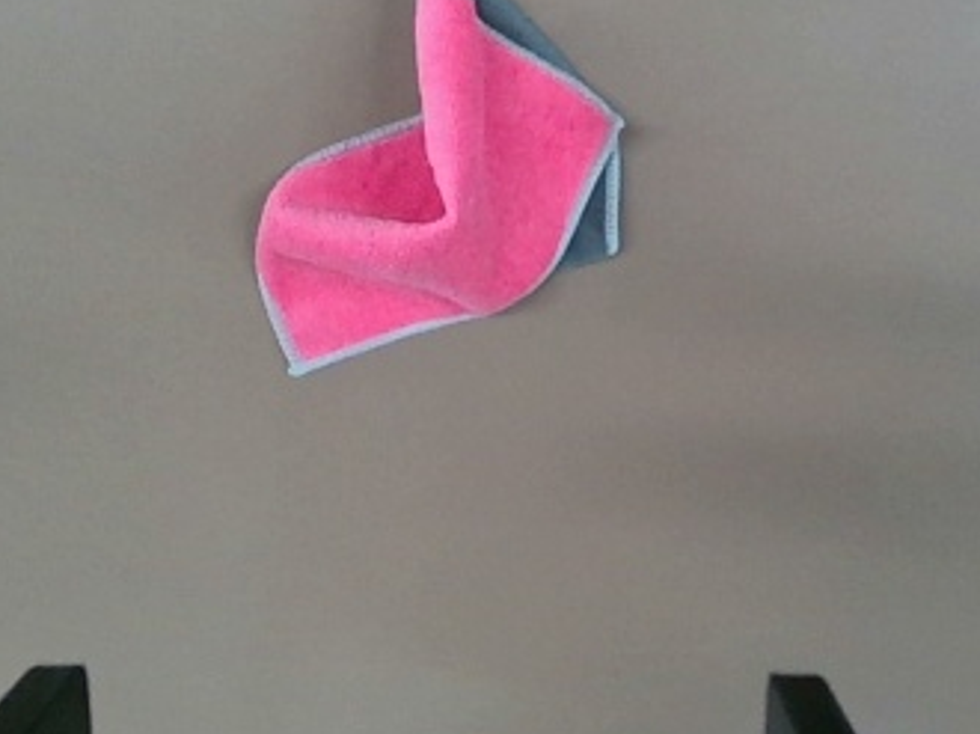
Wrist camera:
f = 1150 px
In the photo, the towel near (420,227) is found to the left of the gripper.
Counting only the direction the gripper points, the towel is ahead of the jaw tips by 15 in.
